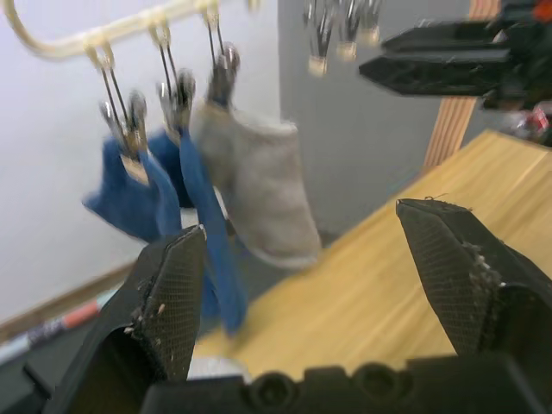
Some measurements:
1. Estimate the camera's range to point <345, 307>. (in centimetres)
I'd say 36.4 cm.
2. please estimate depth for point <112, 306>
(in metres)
It's 0.065 m away.
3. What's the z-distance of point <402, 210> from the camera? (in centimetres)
10.5 cm from the camera.
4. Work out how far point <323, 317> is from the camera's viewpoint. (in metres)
That's 0.354 m.
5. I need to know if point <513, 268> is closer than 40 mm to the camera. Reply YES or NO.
NO.
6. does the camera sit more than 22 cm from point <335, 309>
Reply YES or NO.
YES.
